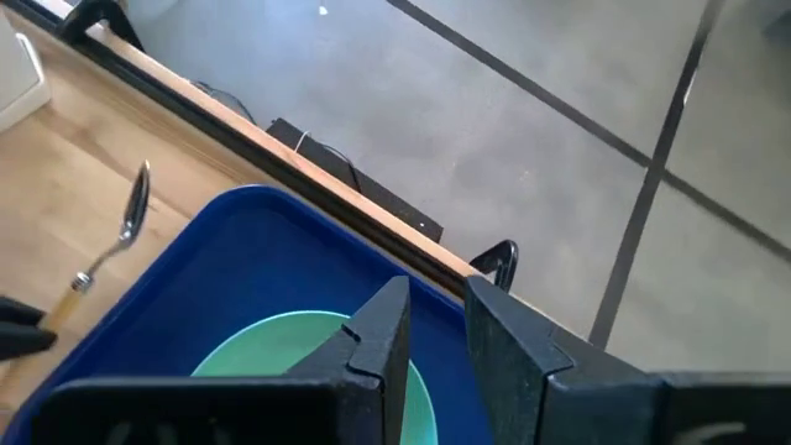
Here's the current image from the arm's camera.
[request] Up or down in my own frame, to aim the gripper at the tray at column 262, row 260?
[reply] Go down.
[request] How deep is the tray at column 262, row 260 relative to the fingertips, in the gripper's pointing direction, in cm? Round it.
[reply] 31 cm ahead.
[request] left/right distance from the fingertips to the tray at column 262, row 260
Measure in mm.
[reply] Roughly 169 mm left for the tray at column 262, row 260.
